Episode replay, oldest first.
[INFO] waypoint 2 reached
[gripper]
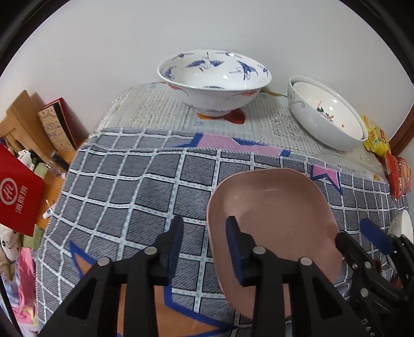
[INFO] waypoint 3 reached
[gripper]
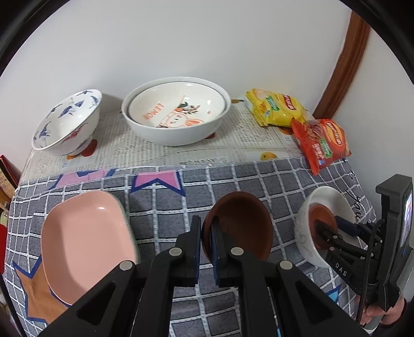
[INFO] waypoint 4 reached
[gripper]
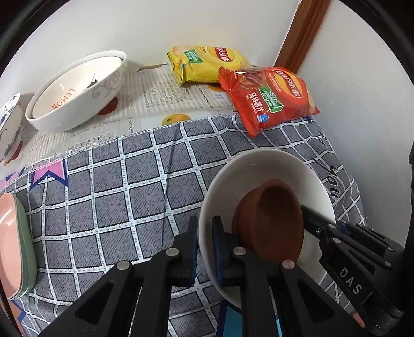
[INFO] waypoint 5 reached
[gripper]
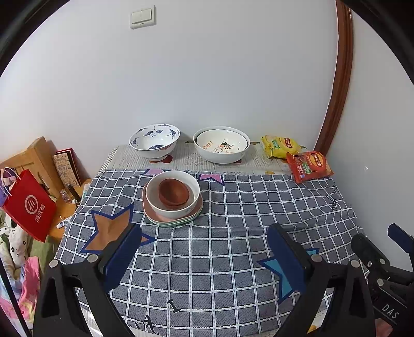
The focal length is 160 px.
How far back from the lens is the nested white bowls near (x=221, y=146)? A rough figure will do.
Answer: About 59 cm from the camera.
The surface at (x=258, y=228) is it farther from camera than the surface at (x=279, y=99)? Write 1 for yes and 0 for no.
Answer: 0
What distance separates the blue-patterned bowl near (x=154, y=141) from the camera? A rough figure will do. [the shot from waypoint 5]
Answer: The depth is 59 cm.
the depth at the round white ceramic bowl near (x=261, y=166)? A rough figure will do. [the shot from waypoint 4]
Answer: Approximately 13 cm.
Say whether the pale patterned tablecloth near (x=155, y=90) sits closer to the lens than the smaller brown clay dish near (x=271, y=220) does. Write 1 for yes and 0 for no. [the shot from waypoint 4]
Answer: 0
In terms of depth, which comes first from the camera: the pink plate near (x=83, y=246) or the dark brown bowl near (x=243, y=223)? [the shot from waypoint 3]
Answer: Going with the dark brown bowl.
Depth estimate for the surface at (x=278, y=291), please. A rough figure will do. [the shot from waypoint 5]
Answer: Estimated at 25 cm.
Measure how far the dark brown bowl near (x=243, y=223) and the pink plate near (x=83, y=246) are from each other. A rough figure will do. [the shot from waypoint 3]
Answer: Roughly 21 cm in a straight line.
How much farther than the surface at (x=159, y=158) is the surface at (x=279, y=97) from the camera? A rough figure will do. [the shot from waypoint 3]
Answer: 7 cm, approximately.
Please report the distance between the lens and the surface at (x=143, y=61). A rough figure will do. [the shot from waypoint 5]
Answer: The surface at (x=143, y=61) sits about 41 cm away.
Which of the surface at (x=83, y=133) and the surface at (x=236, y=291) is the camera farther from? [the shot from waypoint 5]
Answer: I think the surface at (x=83, y=133).
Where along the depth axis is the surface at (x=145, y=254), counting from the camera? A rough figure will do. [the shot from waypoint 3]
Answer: 17 cm.
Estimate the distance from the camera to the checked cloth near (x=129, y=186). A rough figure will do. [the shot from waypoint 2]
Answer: Its depth is about 18 cm.
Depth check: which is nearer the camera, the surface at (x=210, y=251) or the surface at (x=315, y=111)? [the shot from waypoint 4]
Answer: That's the surface at (x=210, y=251).
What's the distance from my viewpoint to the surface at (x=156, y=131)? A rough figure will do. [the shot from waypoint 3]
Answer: That's 21 cm.
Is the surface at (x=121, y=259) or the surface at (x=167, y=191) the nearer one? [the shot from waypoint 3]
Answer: The surface at (x=121, y=259), by the look of it.
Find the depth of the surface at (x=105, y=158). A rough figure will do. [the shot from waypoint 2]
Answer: That's 20 cm.
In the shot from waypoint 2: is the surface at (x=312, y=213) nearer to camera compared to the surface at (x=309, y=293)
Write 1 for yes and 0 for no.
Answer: 0
